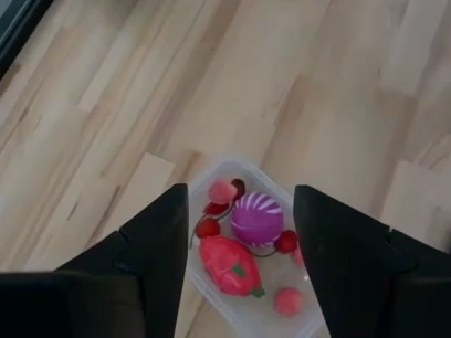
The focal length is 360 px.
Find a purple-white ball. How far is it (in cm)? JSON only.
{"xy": [257, 217], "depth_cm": 35.2}
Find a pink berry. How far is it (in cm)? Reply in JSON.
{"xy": [222, 190], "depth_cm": 37.5}
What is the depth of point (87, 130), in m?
0.463
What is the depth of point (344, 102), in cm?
42.9
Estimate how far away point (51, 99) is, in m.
0.486
